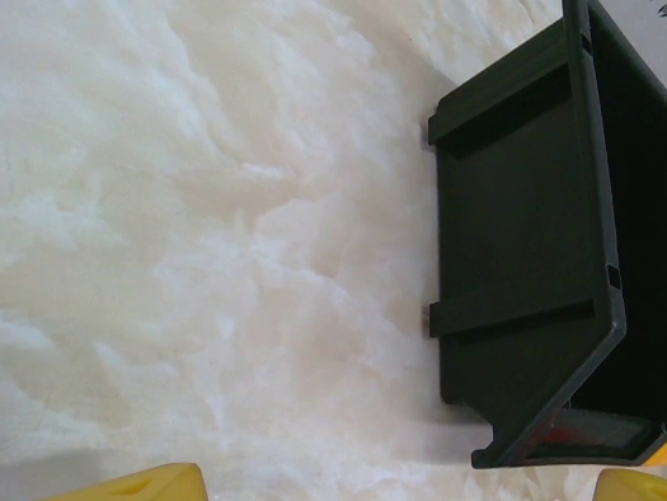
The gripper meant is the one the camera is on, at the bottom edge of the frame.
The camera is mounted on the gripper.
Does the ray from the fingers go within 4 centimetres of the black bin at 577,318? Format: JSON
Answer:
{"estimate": false}
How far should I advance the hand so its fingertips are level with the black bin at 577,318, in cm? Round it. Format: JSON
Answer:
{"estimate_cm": 7}
